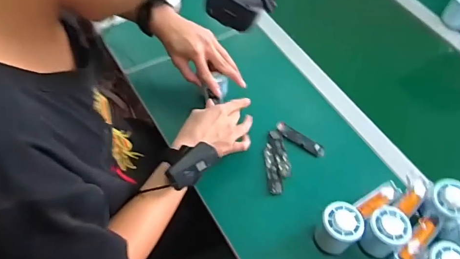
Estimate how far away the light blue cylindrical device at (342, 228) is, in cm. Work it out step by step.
Edges: (337, 201), (337, 255)
Real size ≈ 7.8 cm
Size in the image = 255 − 201 = 54 px
Focal length ≈ 360 px
Distance = focal length × real size / size in the image = 360 × 7.8 / 54 = 52.0 cm
